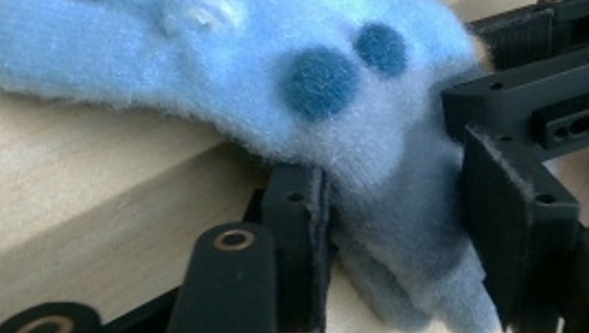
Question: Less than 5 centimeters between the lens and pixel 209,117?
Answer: no

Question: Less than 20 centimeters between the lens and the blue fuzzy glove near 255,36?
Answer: yes

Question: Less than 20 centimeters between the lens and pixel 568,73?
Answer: yes

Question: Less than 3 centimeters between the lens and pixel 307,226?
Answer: no

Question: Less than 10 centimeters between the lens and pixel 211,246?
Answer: yes

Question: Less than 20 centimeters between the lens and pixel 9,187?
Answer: yes

